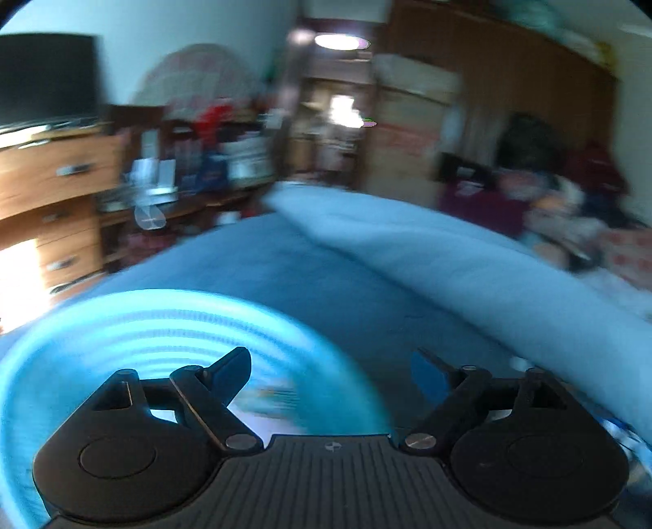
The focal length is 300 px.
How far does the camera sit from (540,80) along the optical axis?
4.819 ft

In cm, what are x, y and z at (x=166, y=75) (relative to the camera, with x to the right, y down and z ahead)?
(-101.9, -124.5, 134.2)

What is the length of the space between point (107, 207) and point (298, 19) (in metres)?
2.116

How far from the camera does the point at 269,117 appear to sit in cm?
208.5

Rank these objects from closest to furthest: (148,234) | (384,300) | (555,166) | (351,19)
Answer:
1. (384,300)
2. (148,234)
3. (555,166)
4. (351,19)

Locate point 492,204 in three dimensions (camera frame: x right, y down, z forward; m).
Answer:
(0.920, -0.428, 1.558)

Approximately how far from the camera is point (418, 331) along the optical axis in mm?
643

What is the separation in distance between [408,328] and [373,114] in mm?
1626

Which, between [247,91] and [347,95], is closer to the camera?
[247,91]

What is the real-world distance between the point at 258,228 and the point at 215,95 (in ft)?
5.050

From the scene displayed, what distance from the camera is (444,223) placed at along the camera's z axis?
833 millimetres

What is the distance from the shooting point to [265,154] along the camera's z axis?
2047 millimetres

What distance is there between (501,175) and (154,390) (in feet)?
6.307

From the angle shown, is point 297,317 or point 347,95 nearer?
point 297,317

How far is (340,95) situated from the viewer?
2452mm

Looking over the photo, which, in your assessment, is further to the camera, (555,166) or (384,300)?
(555,166)

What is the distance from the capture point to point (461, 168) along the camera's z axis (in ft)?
5.480

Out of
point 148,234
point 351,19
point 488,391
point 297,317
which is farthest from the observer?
point 351,19

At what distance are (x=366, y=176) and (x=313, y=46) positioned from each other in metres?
1.690

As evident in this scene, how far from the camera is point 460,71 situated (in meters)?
1.656

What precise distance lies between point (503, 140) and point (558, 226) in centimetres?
64.1

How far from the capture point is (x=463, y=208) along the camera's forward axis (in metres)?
1.615

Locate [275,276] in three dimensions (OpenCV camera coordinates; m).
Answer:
(-0.139, -0.005, 0.721)
